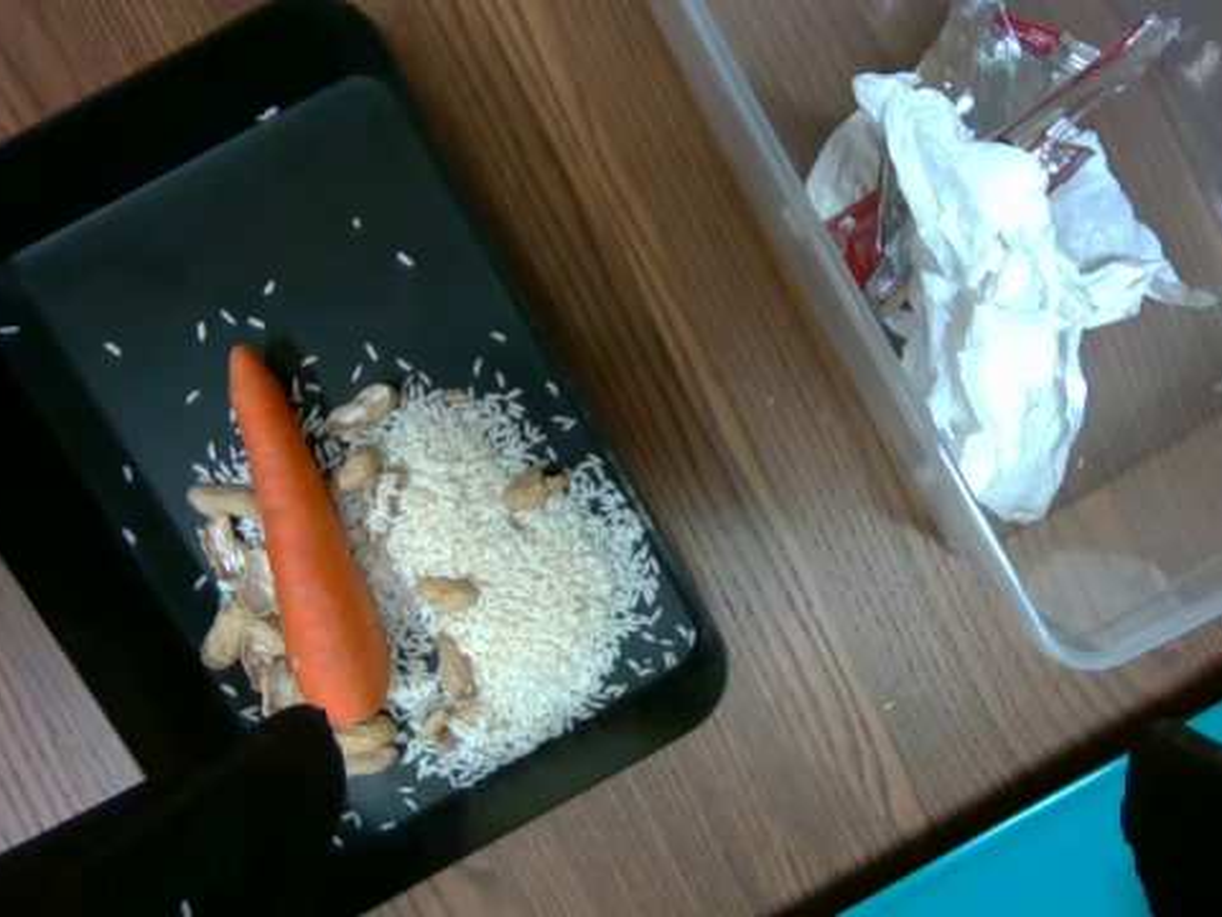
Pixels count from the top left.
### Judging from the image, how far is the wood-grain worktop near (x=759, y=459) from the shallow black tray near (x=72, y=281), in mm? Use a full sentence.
The wood-grain worktop near (x=759, y=459) and the shallow black tray near (x=72, y=281) sit about 255 mm from each other.

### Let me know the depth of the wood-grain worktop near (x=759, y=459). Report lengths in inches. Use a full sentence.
The depth of the wood-grain worktop near (x=759, y=459) is 12.4 in.

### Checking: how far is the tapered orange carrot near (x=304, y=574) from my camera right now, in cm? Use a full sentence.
The estimated depth of the tapered orange carrot near (x=304, y=574) from the camera is 28.0 cm.

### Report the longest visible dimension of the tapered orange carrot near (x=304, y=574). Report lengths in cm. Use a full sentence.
The physical length of the tapered orange carrot near (x=304, y=574) comes to roughly 13.5 cm.

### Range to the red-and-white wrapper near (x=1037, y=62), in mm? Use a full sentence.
From the lens, the red-and-white wrapper near (x=1037, y=62) is about 292 mm away.

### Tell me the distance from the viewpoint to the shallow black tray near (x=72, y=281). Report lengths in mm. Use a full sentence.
From the lens, the shallow black tray near (x=72, y=281) is about 291 mm away.

